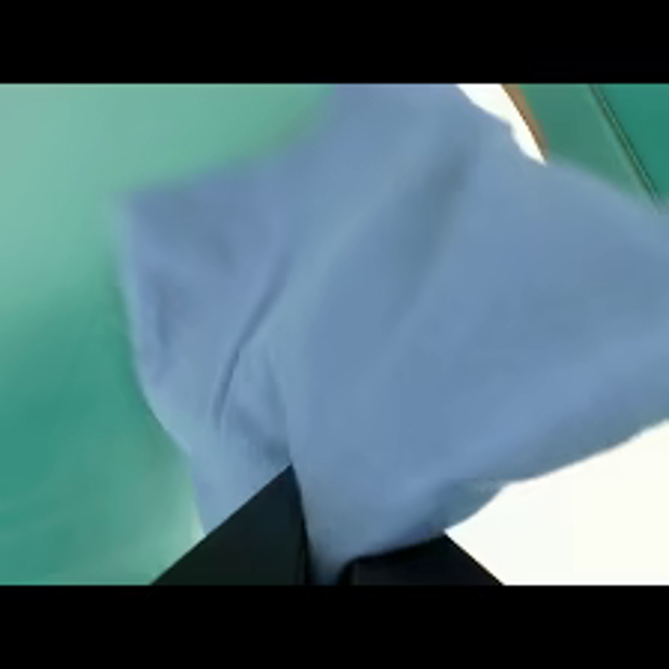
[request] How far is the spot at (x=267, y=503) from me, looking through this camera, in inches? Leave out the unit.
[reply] 5.3
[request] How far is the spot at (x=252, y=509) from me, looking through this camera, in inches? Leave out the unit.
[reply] 5.2
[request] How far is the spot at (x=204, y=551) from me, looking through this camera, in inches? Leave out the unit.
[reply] 4.4
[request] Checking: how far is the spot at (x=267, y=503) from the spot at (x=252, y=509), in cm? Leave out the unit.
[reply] 0.4
